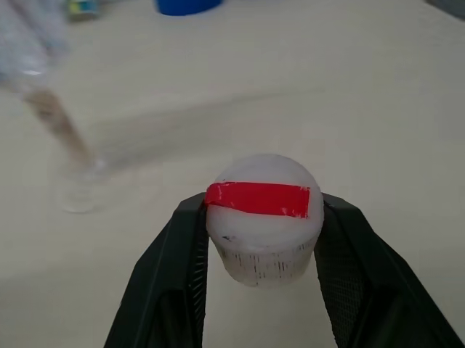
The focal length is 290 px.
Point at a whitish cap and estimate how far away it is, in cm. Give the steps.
Pixel: (266, 250)
Opposite edges: (206, 223), (323, 217)
Size in pixels = √((323 - 206)² + (223 - 217)²) = 117 px
Real size ≈ 3.1 cm
Distance = focal length · real size / size in pixels = 290 · 3.1 / 117 = 7.7 cm
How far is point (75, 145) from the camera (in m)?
0.205
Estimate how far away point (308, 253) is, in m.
0.078
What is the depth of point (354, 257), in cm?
6.3
